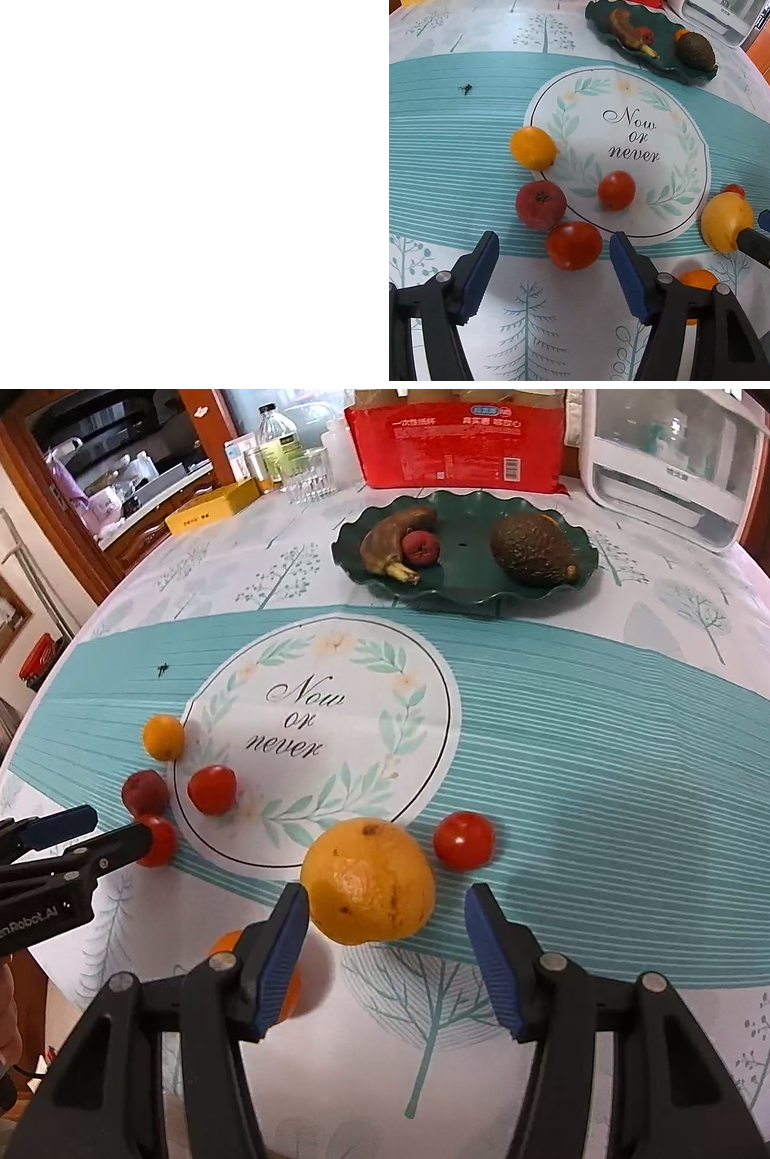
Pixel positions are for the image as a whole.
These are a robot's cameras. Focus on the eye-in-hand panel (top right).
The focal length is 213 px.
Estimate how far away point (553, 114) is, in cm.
18.9
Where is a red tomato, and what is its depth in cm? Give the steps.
Pixel: (573, 245)
Edges: (549, 257), (600, 233)
Size in pixels = √((600 - 549)² + (257 - 233)²) = 56 px
Real size ≈ 3.5 cm
Distance from the camera = focal length · real size / size in pixels = 213 · 3.5 / 56 = 13.3 cm
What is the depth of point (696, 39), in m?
0.21
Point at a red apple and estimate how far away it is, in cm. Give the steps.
Pixel: (541, 204)
Edges: (532, 229), (549, 181)
Size in pixels = √((549 - 532)² + (229 - 181)²) = 51 px
Real size ≈ 3.3 cm
Distance from the camera = focal length · real size / size in pixels = 213 · 3.3 / 51 = 13.8 cm
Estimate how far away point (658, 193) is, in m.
0.17
